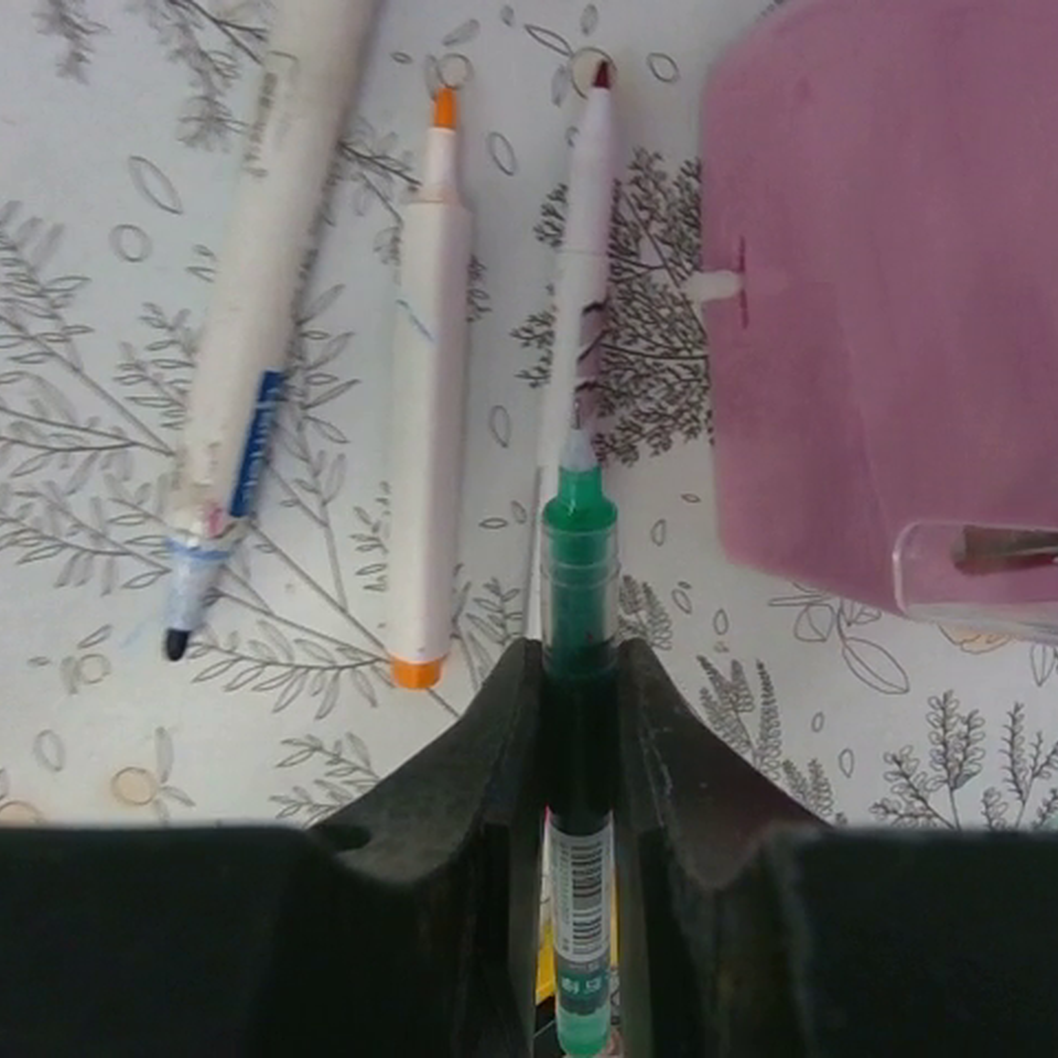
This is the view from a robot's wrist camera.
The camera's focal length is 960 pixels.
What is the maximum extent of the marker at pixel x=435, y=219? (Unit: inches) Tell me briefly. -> around 4 inches
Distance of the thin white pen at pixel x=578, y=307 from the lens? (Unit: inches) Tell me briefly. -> Maybe 7 inches.
